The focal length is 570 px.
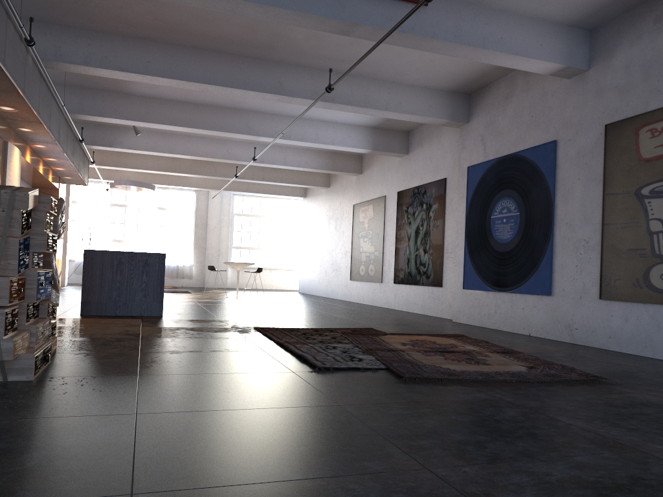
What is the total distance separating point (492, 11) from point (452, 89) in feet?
9.75

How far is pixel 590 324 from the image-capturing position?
276 inches

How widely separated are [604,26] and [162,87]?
7291mm

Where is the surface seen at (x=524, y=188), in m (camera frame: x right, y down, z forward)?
(2.46, -1.06, 8.38)

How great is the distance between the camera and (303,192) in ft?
68.4

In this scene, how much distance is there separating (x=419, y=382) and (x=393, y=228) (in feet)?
30.6

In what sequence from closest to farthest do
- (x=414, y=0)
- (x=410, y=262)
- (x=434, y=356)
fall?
1. (x=434, y=356)
2. (x=414, y=0)
3. (x=410, y=262)

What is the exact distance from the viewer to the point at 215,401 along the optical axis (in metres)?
3.29

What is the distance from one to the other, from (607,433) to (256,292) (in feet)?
55.3

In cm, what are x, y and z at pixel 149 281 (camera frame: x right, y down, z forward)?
(-313, 31, 868)

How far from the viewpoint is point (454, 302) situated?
10.1 metres

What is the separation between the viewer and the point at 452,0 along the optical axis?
6589mm

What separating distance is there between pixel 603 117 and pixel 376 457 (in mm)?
6011

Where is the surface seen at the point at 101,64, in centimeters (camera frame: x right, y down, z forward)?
(-354, -273, 796)

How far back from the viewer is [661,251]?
609 centimetres

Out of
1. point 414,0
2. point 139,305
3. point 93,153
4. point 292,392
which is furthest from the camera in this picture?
point 93,153

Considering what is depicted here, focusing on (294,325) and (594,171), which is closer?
(594,171)

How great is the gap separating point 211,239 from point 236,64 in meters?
14.4

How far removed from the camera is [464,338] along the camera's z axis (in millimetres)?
7038

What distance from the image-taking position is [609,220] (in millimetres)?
6798

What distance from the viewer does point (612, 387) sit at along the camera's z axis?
4.26 metres

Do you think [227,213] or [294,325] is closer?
[294,325]

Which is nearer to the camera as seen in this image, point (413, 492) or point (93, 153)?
point (413, 492)
